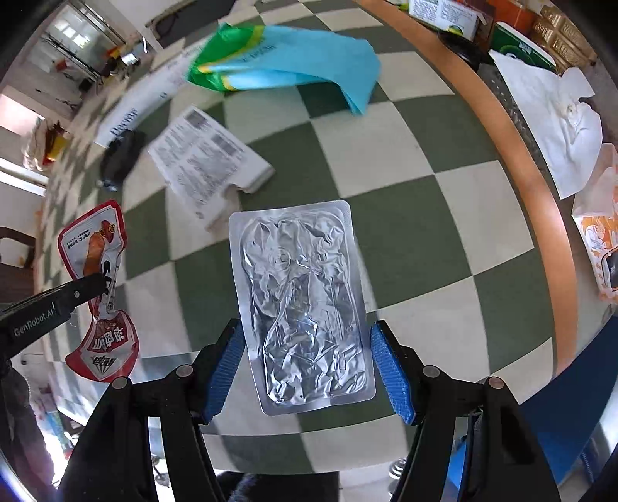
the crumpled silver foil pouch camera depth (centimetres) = 11.3
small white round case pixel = small white round case not visible
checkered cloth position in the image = (425,216)
